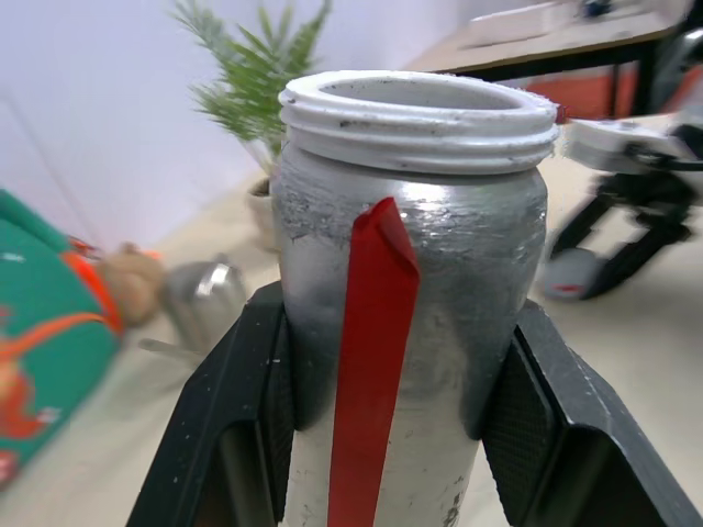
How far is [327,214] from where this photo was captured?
6.1cm

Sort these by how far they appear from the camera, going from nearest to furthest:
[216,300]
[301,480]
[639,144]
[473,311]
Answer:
[473,311]
[301,480]
[639,144]
[216,300]

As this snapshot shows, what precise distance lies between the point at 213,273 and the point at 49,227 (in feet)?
0.613

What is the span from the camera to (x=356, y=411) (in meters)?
0.067

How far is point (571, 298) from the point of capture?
353 millimetres

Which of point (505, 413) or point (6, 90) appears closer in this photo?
point (505, 413)

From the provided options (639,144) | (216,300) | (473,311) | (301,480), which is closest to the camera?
(473,311)

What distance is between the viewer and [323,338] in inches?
2.63

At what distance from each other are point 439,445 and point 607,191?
301 mm

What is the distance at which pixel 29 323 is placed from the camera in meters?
0.374

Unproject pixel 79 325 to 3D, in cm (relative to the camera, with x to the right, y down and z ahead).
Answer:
(-26.2, 6.0, 41.0)

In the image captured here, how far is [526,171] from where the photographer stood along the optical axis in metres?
0.062

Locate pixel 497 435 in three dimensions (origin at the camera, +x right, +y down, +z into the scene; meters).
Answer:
(0.026, 0.031, 0.077)

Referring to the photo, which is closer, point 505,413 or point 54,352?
point 505,413

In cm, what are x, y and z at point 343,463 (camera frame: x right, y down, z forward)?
(-0.2, 3.5, 7.4)

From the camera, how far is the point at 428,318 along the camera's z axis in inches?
2.39

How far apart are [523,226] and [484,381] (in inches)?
1.04

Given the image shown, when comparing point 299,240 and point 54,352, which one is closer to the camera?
point 299,240

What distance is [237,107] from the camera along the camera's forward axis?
466 mm

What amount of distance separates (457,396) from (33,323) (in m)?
0.430

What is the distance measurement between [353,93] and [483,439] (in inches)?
2.75

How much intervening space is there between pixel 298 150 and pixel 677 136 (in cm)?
28.1

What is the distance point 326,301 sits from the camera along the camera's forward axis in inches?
2.51
